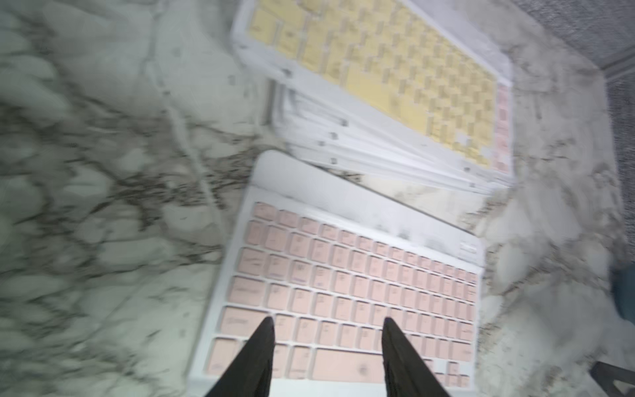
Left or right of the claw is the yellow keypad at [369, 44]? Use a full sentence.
With the gripper as reference, the yellow keypad at [369, 44] sits to the right.
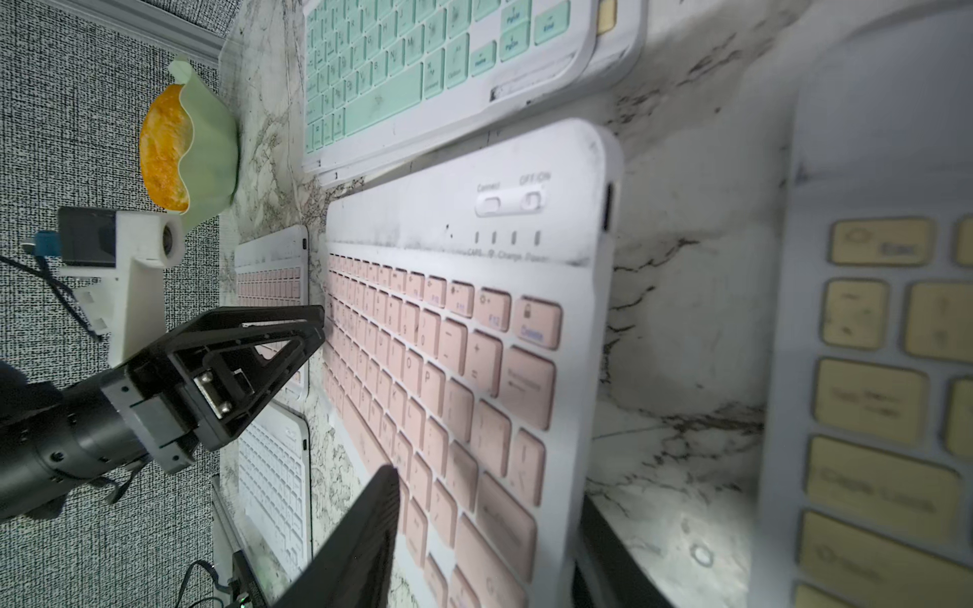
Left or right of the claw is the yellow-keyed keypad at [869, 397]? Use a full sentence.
With the gripper as reference, the yellow-keyed keypad at [869, 397] sits to the right.
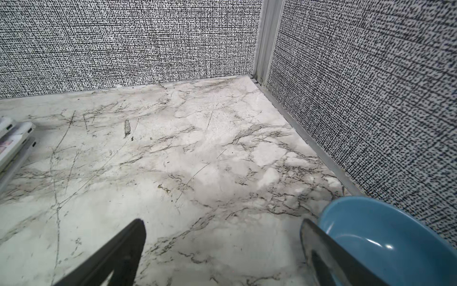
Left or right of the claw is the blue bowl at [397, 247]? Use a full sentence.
With the gripper as reference, the blue bowl at [397, 247] sits to the right.
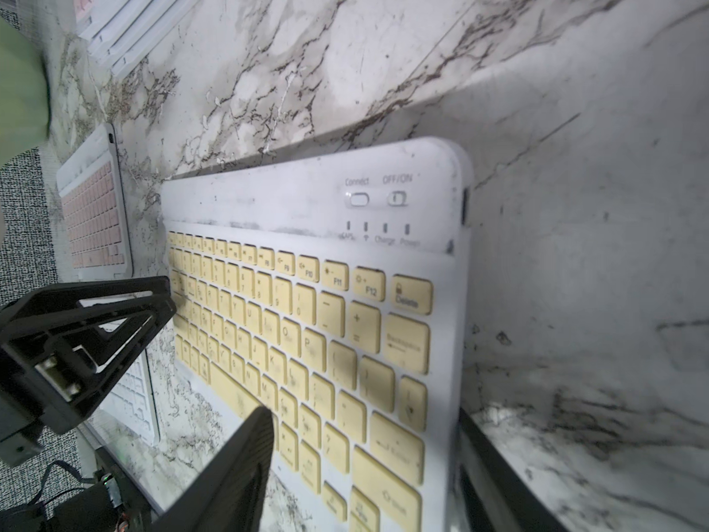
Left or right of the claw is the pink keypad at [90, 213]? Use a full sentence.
With the gripper as reference, the pink keypad at [90, 213] sits to the left.
